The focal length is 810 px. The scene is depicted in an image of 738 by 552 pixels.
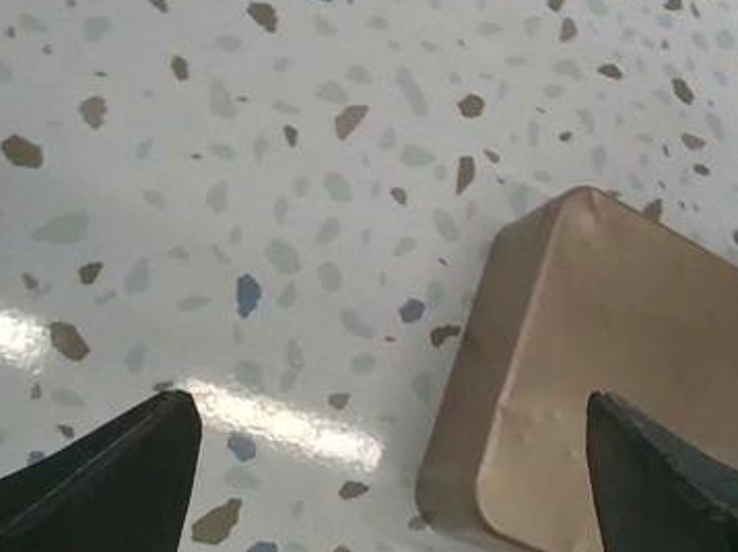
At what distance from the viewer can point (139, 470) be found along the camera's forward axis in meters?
0.121

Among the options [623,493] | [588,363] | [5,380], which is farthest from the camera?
[588,363]

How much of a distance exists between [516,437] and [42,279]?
0.742ft

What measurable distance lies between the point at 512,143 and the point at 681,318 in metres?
0.149

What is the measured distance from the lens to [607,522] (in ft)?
0.426

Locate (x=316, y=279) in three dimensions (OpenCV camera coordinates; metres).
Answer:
(-0.026, 0.002, 0.419)

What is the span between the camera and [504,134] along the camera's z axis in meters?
0.483

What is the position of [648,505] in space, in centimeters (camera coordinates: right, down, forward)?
(3.8, 3.1, 10.6)

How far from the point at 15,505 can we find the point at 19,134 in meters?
0.330

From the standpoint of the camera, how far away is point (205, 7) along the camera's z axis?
43.5 cm

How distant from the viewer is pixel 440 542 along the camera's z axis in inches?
16.09

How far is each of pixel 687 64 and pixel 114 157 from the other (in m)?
0.393

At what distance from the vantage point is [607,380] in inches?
15.15

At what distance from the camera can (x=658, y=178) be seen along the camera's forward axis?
0.519 m

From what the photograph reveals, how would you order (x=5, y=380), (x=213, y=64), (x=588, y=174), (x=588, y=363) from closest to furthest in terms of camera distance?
(x=5, y=380) → (x=588, y=363) → (x=213, y=64) → (x=588, y=174)

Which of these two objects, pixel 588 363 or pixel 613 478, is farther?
pixel 588 363

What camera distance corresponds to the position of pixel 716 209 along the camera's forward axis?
531mm

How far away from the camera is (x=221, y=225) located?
409mm

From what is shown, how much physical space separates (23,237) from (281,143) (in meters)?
0.134

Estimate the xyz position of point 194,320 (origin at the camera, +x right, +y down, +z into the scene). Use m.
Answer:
(-0.083, 0.021, 0.393)

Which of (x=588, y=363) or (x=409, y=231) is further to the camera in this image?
(x=409, y=231)

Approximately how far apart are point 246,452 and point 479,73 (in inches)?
10.34

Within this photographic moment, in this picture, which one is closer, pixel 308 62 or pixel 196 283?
pixel 196 283
